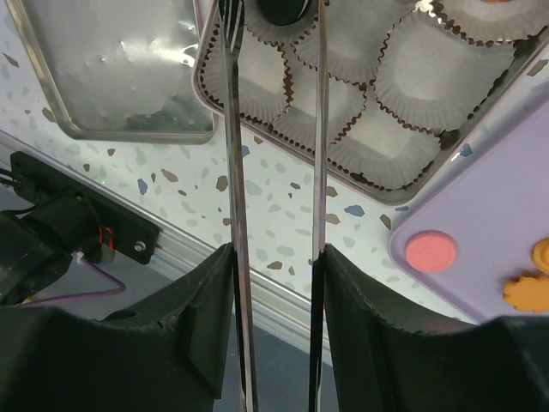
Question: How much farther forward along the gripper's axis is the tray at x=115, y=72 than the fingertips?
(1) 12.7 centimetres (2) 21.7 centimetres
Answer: 2

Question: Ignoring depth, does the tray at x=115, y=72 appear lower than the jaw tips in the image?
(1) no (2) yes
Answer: 1

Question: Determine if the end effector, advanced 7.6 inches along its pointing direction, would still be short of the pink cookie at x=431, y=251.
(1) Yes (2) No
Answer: 2

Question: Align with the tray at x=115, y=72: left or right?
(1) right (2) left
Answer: 2

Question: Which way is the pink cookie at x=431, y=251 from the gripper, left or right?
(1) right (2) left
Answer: 1

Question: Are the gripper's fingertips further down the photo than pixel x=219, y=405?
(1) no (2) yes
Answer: 1

